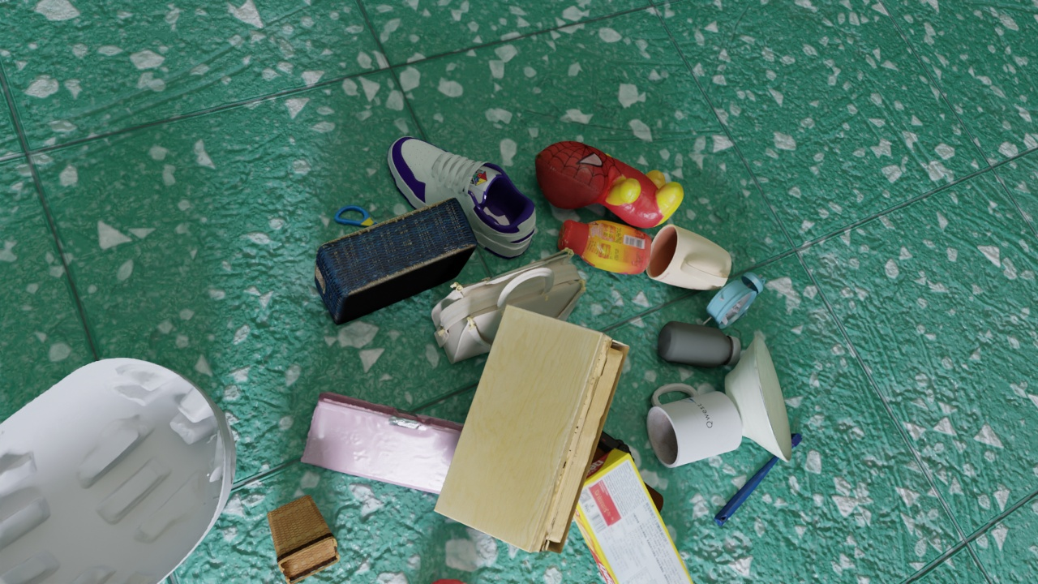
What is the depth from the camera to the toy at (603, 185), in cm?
109.2
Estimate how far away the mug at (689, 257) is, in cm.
109.1
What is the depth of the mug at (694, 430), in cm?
102.3
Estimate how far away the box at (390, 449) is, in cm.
93.2
